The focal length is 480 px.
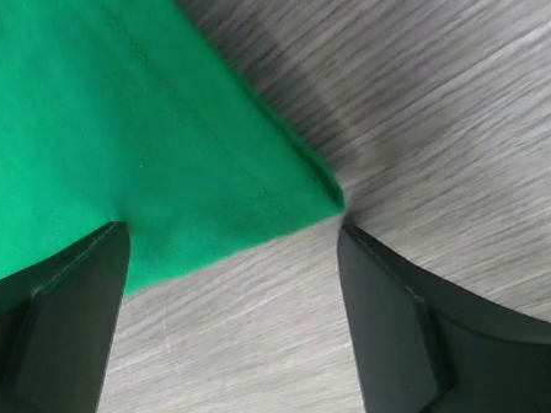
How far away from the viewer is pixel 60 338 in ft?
0.302

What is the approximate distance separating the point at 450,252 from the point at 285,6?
0.290 feet

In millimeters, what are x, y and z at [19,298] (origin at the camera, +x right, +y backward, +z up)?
(-45, -83, -16)

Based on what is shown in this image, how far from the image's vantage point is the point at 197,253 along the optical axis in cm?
16.6

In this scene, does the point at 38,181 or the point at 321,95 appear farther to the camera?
the point at 38,181

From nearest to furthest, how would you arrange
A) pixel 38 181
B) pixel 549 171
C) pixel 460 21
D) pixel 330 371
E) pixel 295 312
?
pixel 460 21, pixel 549 171, pixel 38 181, pixel 295 312, pixel 330 371

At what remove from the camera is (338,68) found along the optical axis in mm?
118

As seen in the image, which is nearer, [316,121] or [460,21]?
[460,21]

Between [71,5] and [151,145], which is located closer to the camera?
[71,5]

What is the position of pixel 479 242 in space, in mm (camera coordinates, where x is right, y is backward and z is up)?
(59, -146, -10)

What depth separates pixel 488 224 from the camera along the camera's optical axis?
14.1 centimetres

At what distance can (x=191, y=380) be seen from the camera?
22.9 cm

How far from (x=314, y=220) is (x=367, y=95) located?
1.67 inches

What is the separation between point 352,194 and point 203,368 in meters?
0.122

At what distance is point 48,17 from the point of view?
0.392 feet

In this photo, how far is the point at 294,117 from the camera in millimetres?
129

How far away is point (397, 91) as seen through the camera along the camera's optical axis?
12.0 cm

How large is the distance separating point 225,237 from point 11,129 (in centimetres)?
7.7

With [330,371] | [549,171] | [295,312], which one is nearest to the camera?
[549,171]

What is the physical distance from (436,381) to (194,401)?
0.190 m

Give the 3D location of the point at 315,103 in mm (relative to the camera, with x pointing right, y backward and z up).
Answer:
(10, -125, 27)

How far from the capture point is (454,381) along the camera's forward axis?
7.2cm

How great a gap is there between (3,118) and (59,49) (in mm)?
36
